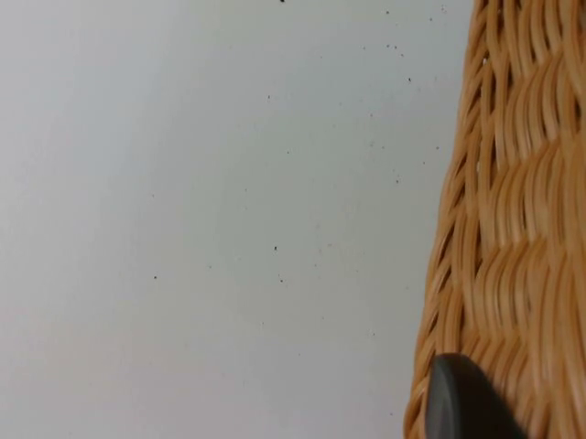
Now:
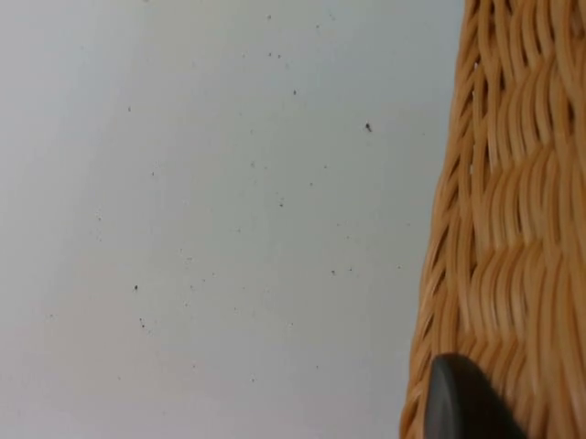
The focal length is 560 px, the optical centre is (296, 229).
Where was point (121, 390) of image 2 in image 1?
[260, 329]
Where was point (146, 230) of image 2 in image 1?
[279, 194]
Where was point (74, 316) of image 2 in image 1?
[223, 264]
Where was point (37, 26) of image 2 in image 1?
[189, 23]
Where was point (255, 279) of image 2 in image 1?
[371, 241]
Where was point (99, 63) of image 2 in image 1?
[239, 53]
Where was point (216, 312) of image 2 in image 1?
[338, 268]
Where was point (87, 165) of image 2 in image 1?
[231, 139]
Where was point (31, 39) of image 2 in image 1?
[185, 35]
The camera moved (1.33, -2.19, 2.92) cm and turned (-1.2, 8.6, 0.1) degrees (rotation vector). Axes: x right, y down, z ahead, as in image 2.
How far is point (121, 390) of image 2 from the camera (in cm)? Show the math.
In image 1: (260, 329)
Lens distortion: small
With the camera's turn undone = (260, 329) rotated by (1.2, -8.6, -0.1) degrees = (175, 319)
Disparity in y = 319 - 390 = -71 px
Pixels from centre = 319 - 229 = 90 px
Depth = (focal length · move down - pixels from centre · move ahead) / disparity = (560 · (-2.19) - 90 · 2.92) / (-71) = (-1226.4 - 262.8) / (-71) = -1489.2 / (-71) = 21.0 cm
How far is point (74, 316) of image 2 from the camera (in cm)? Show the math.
In image 1: (223, 264)
Lens distortion: small
With the camera's turn undone = (223, 264) rotated by (1.2, -8.6, -0.1) degrees = (135, 253)
Disparity in y = 253 - 316 = -63 px
Pixels from centre = 253 - 229 = 24 px
Depth = (focal length · move down - pixels from centre · move ahead) / disparity = (560 · (-2.19) - 24 · 2.92) / (-63) = (-1226.4 - 70.08) / (-63) = -1296.48 / (-63) = 20.6 cm
